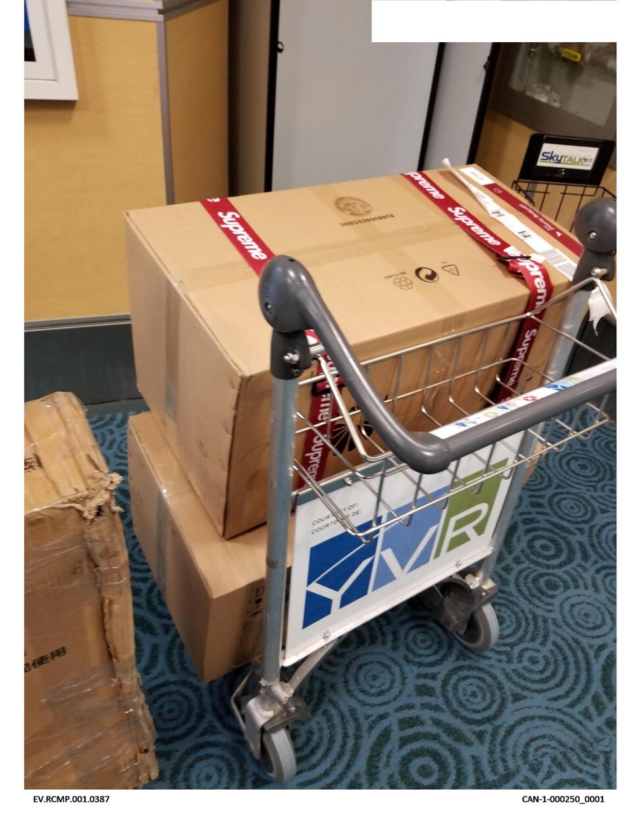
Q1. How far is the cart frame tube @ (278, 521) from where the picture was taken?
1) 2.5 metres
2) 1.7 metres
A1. 2) 1.7 metres

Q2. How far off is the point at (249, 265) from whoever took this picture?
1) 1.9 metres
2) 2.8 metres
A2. 1) 1.9 metres

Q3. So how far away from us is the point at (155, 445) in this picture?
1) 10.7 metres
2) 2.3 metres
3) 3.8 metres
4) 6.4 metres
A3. 2) 2.3 metres

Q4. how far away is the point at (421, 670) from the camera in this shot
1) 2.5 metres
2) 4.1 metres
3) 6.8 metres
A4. 1) 2.5 metres

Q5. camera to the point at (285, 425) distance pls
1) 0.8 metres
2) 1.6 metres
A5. 2) 1.6 metres

